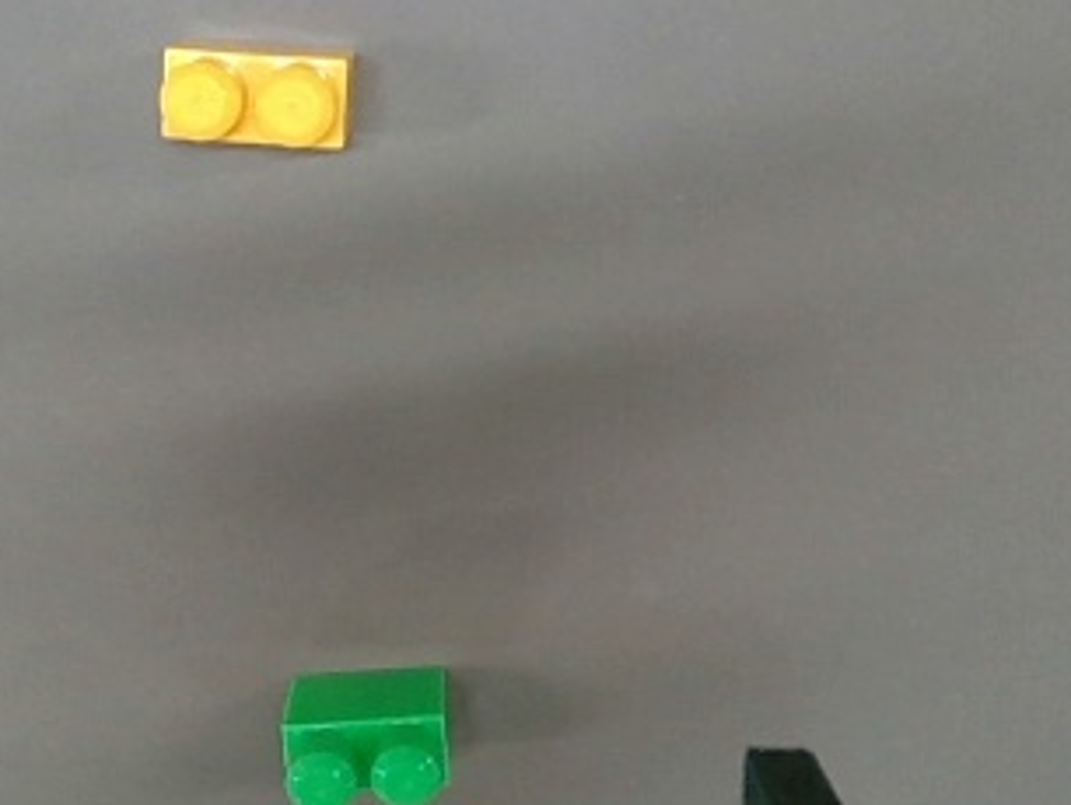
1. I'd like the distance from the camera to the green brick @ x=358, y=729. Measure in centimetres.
51.6
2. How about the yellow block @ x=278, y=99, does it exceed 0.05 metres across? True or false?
False
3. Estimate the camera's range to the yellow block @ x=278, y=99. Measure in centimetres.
45.9
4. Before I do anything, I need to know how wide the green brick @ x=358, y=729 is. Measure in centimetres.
6.1
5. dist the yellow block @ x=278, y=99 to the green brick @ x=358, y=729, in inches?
9.5
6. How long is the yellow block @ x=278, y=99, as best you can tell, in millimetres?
62
